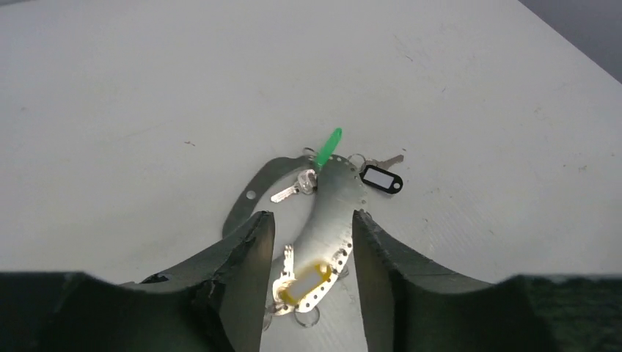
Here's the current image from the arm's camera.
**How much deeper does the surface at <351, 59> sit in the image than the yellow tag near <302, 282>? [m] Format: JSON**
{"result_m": 0.143}

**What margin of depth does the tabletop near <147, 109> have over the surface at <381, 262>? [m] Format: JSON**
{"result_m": 0.255}

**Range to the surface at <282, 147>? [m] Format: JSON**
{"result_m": 0.350}

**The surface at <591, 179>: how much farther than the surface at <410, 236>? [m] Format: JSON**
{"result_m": 0.058}

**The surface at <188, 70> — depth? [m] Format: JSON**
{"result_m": 0.390}

